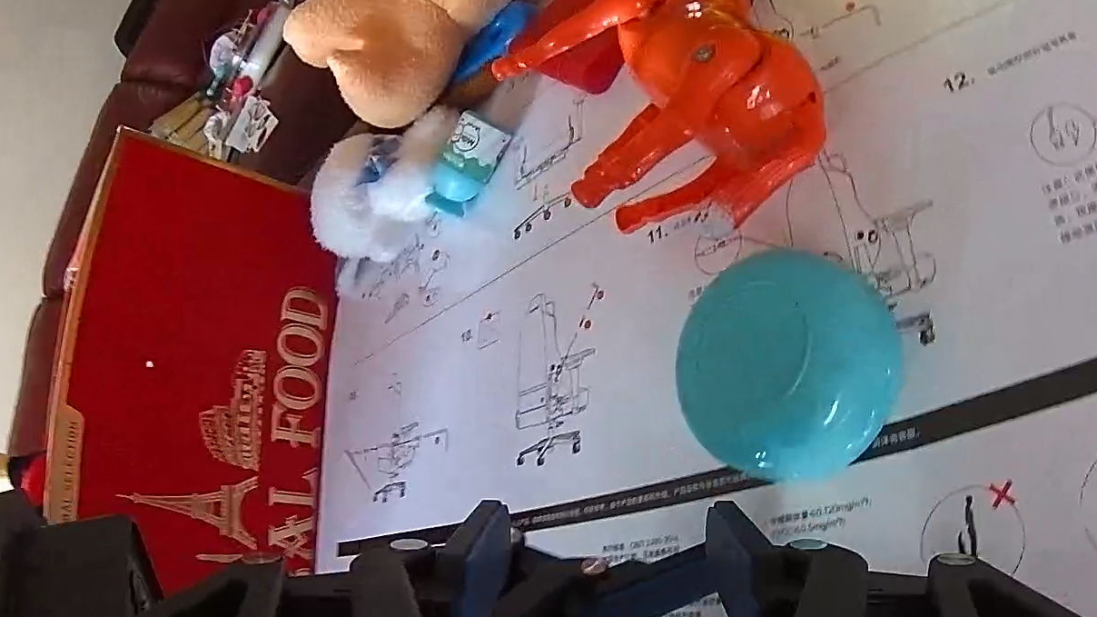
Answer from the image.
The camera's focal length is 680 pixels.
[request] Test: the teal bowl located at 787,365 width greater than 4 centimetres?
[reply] Yes
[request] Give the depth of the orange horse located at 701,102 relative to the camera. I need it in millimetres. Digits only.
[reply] 194
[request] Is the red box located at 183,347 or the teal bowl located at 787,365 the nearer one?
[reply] teal bowl
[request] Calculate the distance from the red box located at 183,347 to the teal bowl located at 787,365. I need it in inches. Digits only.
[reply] 15.3
